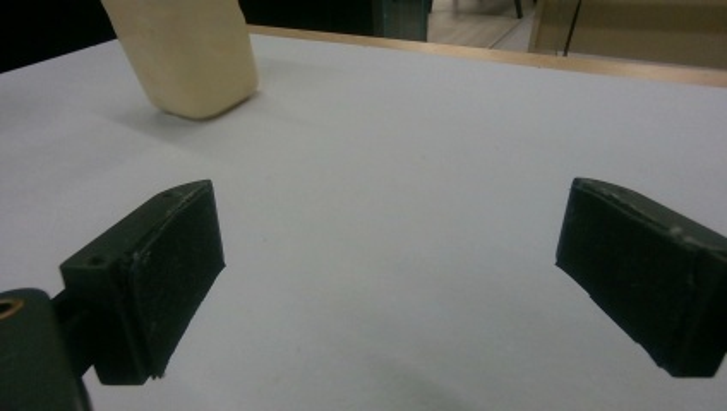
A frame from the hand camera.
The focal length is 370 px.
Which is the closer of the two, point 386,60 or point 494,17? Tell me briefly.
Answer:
Going with point 386,60.
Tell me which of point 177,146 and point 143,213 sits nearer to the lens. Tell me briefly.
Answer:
Point 143,213, it seems.
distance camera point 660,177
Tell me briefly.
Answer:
I'd estimate 21.8 cm.
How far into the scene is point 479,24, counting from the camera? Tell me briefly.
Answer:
That's 296.4 cm.
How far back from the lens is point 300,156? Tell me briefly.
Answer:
Roughly 27.1 cm.
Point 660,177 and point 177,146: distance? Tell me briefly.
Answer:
Just about 33.5 cm.
